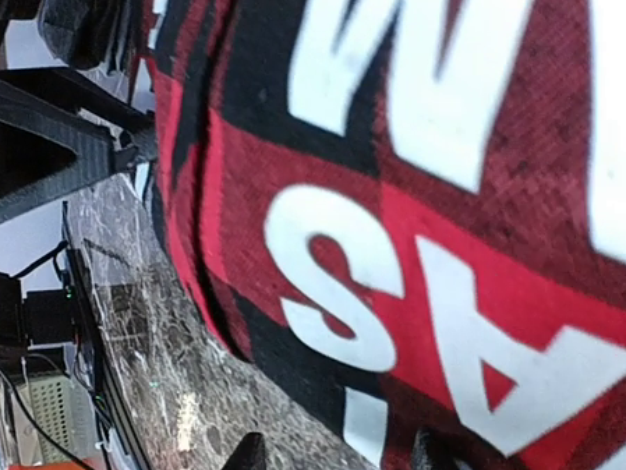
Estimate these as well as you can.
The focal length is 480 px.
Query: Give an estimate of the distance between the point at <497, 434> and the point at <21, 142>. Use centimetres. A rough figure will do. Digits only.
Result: 19
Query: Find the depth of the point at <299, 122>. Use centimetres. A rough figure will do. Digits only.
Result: 7
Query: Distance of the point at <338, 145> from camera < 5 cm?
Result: no
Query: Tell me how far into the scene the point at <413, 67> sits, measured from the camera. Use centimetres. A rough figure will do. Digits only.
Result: 6
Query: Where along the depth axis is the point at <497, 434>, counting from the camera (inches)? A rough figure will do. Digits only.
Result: 3
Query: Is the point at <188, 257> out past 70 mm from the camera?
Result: yes
